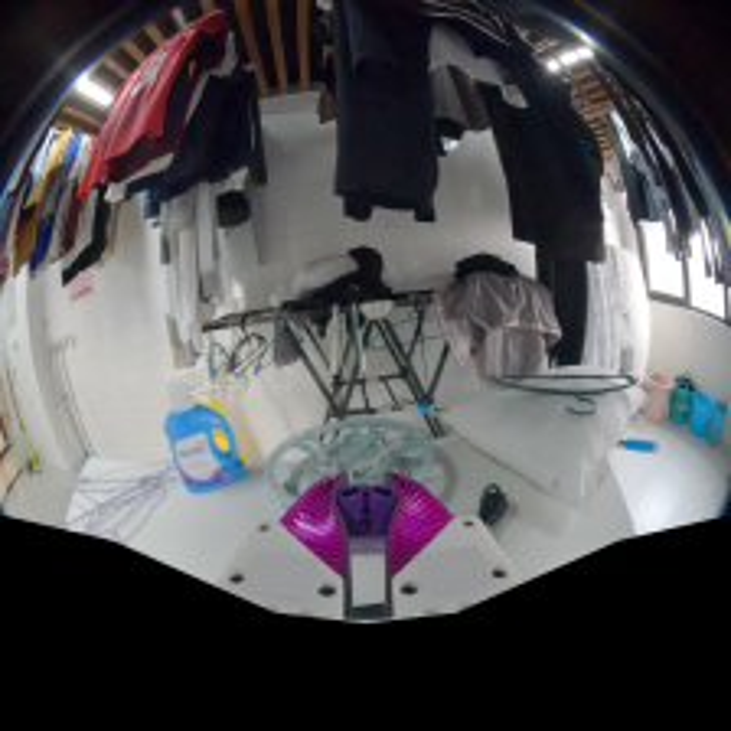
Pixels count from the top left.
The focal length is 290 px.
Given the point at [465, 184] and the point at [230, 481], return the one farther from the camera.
The point at [465, 184]
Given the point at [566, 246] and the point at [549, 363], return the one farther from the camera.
The point at [549, 363]
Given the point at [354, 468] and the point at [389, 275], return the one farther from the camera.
The point at [389, 275]
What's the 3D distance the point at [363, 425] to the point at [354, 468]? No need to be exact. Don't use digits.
Fourteen centimetres
